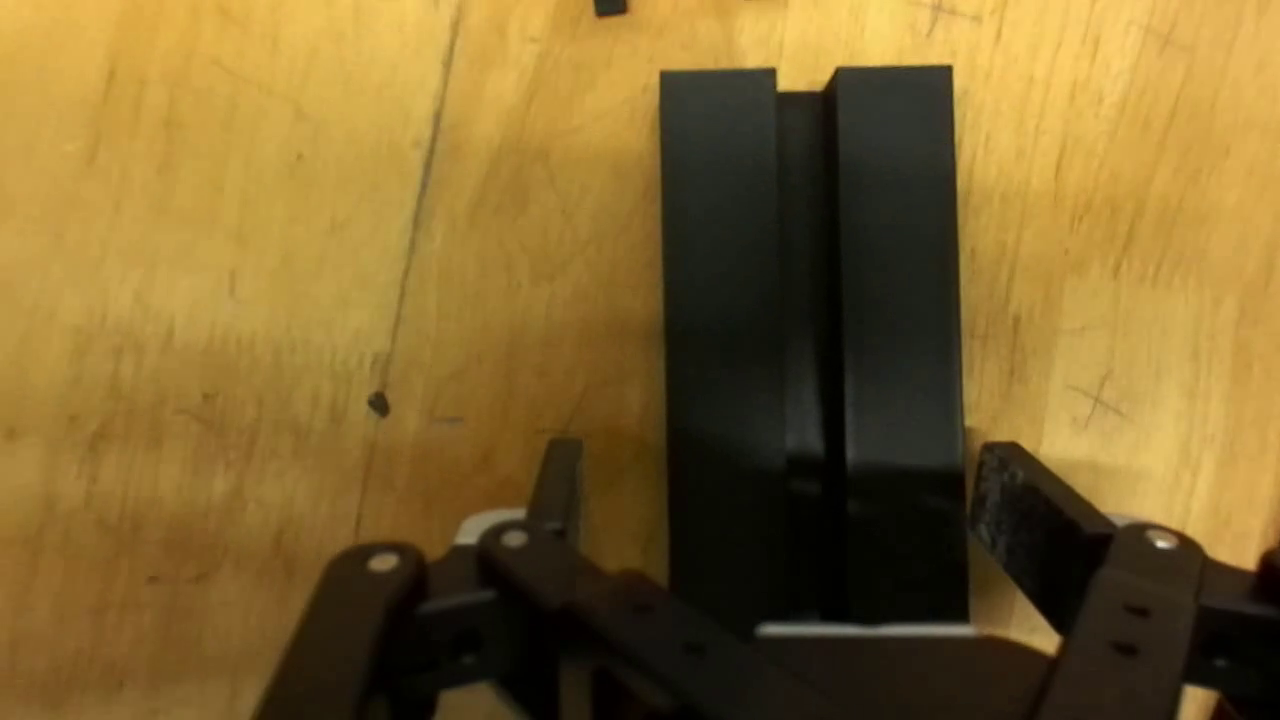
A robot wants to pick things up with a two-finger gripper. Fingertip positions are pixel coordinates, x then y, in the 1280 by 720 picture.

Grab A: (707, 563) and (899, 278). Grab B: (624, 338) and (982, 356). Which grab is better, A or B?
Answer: B

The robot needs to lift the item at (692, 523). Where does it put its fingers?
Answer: [[615, 349], [989, 346]]

